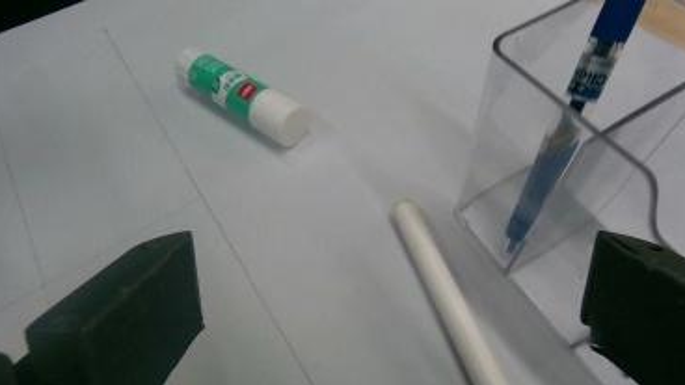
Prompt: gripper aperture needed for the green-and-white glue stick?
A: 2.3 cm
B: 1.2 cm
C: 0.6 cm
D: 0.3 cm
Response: A: 2.3 cm

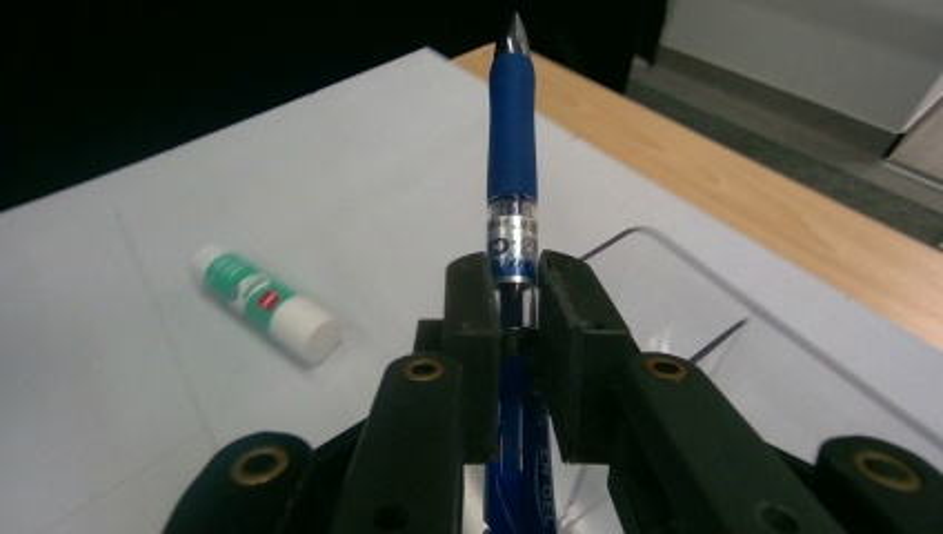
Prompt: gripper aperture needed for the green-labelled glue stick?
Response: 2.3 cm

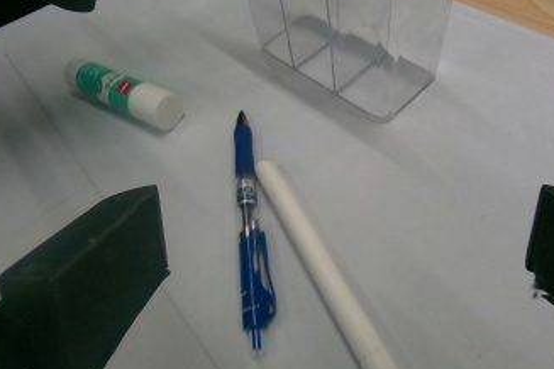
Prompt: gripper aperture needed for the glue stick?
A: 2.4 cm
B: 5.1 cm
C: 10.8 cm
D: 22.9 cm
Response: A: 2.4 cm

